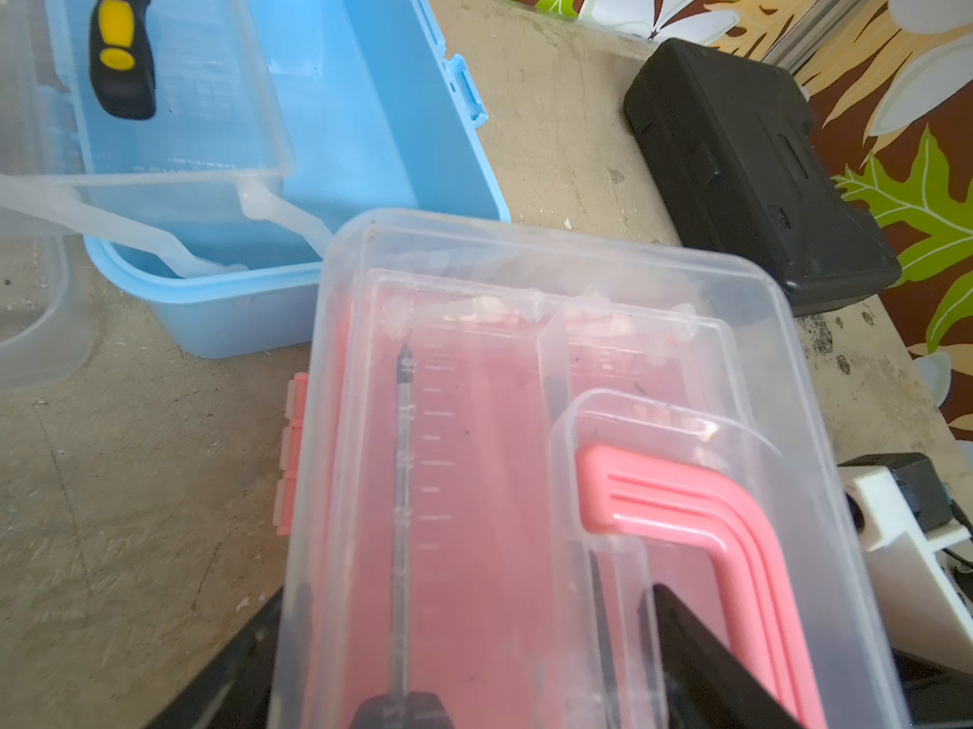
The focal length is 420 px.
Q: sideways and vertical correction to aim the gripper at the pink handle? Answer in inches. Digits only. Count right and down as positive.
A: 1.7, -0.4
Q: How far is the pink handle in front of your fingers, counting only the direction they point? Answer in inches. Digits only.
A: 0.9
